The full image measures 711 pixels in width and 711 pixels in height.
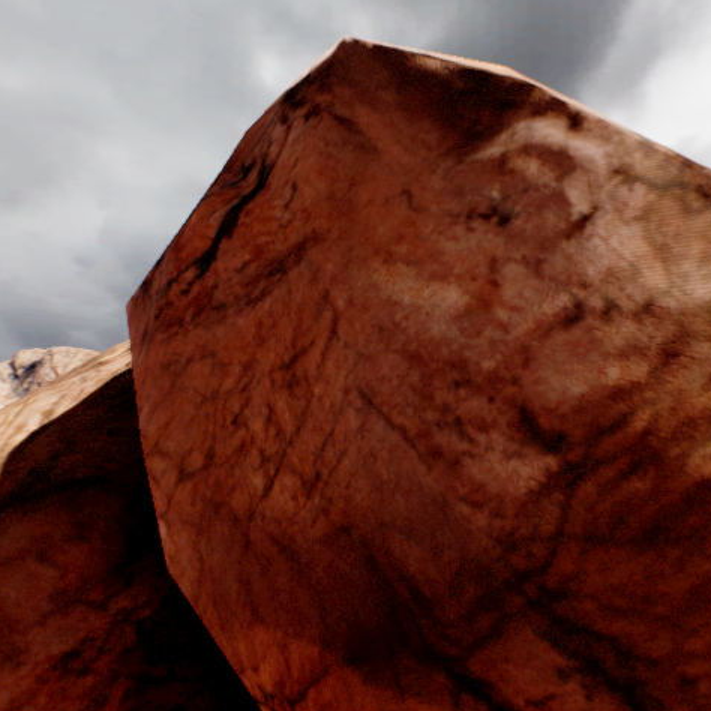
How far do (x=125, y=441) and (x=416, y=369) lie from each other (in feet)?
23.1

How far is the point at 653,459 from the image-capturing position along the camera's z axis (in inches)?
142

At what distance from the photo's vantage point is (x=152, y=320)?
823 cm

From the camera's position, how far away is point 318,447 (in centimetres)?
527

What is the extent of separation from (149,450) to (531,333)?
5.83m

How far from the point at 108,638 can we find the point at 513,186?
29.7 ft

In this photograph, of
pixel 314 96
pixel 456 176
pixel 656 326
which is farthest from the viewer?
pixel 314 96

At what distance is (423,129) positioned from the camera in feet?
18.1

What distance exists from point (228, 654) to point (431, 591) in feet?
12.8

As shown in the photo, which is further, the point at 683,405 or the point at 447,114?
the point at 447,114

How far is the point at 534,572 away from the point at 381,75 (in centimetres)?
577

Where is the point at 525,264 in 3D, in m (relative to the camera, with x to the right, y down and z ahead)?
(1.57, -0.84, 4.35)

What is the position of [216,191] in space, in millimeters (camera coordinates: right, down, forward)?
(-2333, -2786, 8110)

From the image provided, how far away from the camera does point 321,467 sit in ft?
17.0

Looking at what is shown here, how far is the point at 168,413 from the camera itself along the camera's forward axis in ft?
23.6

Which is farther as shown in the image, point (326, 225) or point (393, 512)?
point (326, 225)

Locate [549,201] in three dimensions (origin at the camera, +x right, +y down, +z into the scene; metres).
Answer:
(1.84, -1.46, 4.44)

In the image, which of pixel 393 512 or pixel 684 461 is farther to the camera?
pixel 393 512

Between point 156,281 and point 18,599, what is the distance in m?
5.33

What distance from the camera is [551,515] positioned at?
3.68m

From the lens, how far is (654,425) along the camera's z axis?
363 cm

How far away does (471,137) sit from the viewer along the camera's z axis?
5.13 metres

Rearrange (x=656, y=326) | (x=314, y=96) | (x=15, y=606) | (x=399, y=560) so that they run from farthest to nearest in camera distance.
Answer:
1. (x=15, y=606)
2. (x=314, y=96)
3. (x=399, y=560)
4. (x=656, y=326)
